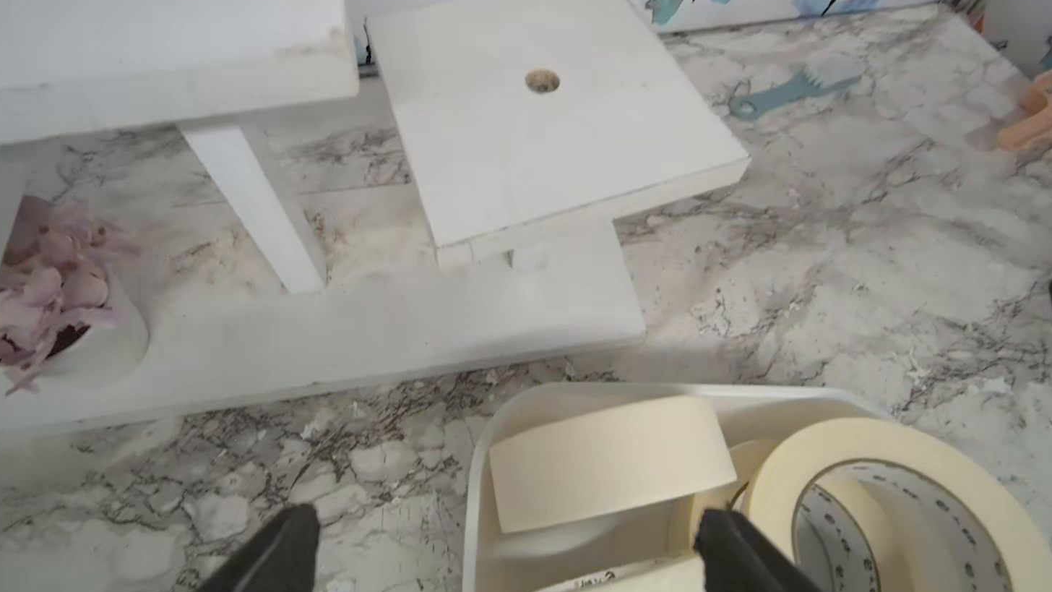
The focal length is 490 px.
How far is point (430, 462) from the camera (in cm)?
30.6
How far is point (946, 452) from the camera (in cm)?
21.2
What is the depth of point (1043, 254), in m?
0.41
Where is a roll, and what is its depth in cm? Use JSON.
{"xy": [622, 457], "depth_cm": 19.8}
